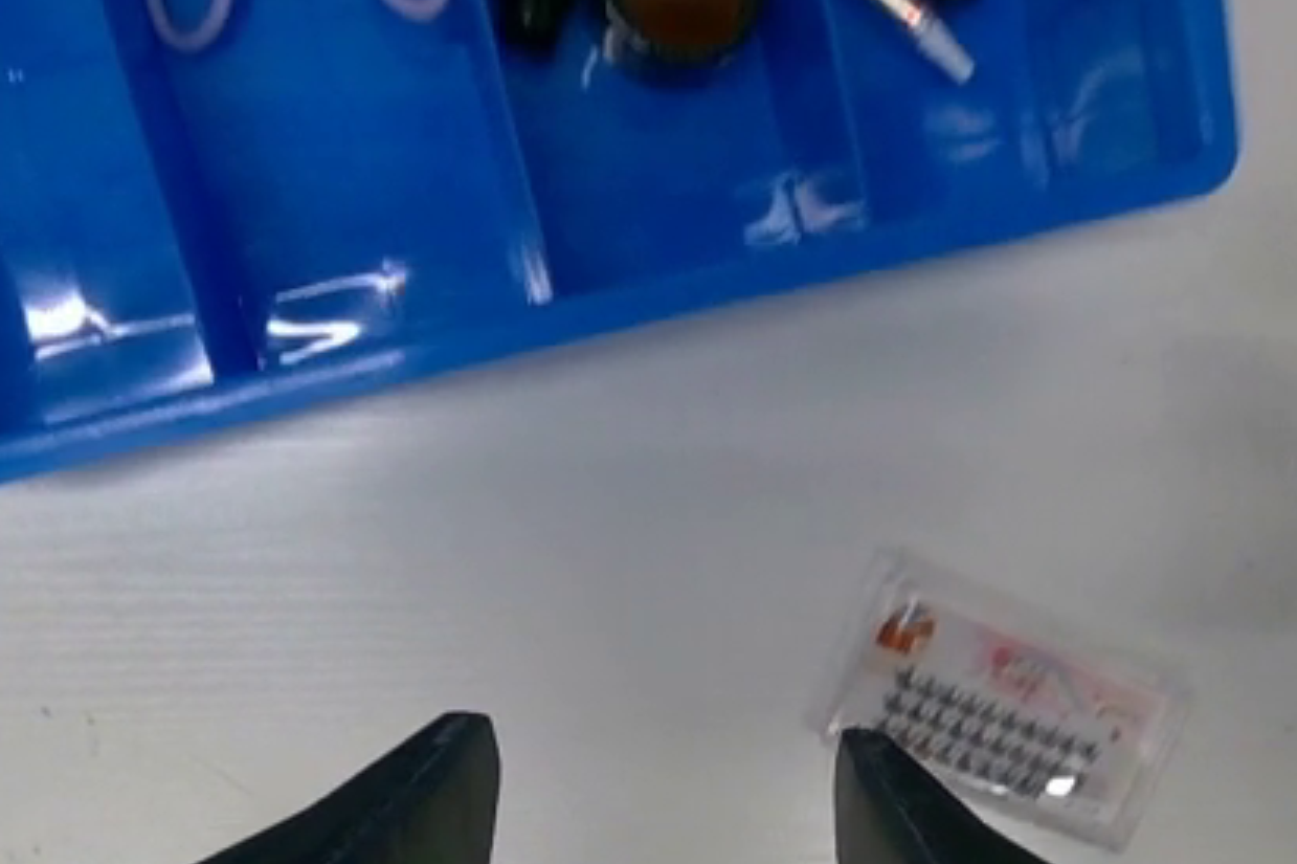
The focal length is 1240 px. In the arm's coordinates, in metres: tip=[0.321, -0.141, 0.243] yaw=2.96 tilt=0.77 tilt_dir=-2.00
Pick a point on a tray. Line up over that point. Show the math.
Tray: pixel (20, 237)
Spot straight below the gripper: (513, 557)
Offset right in the image ≈ -0.130 m
Offset up in the image ≈ 0.088 m
Image right, in the arm's axes = (cos(yaw), sin(yaw)) = (cos(2.96), sin(2.96)) = (-0.984, 0.181)
Image up, in the arm's axes = (-sin(yaw), cos(yaw)) = (-0.181, -0.984)
Move = offset right × image right + offset up × image up = -0.130 × (-0.984, 0.181) + 0.088 × (-0.181, -0.984) = (0.112, -0.110) m
New position = tip + move = (0.321, -0.141) + (0.112, -0.110) = (0.433, -0.251) m
Length of the move = √(0.112² + (-0.110)²) = 0.157 m
Lined up to begin with (within 0.02 m)? 0.157 ≥ 0.02, so no
